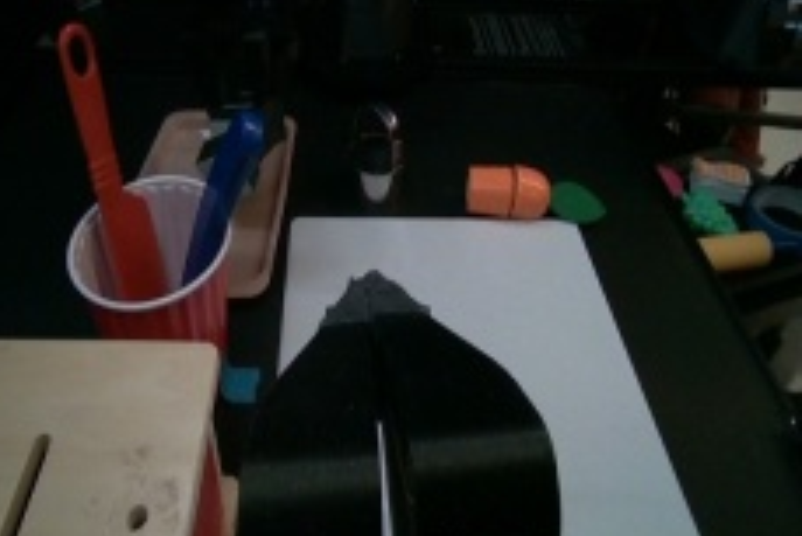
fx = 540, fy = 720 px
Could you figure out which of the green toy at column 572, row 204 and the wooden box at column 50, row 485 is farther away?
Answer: green toy
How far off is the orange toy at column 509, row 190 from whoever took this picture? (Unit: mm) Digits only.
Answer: 417
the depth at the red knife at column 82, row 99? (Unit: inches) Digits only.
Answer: 11.2
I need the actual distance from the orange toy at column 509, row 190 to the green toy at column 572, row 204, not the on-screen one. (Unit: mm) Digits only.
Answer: 63
